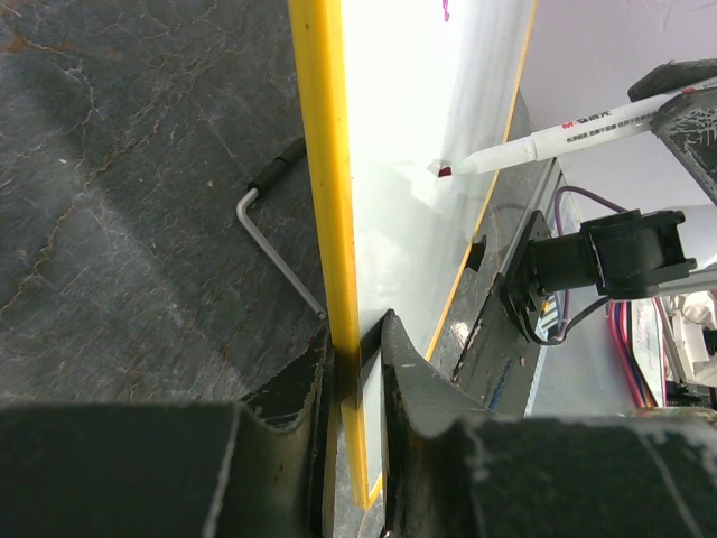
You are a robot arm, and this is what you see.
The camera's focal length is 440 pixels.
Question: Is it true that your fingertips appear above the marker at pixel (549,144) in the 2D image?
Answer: No

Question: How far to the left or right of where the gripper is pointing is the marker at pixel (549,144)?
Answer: Right 6.6 centimeters

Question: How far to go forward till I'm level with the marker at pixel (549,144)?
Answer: Around 4.9 centimeters

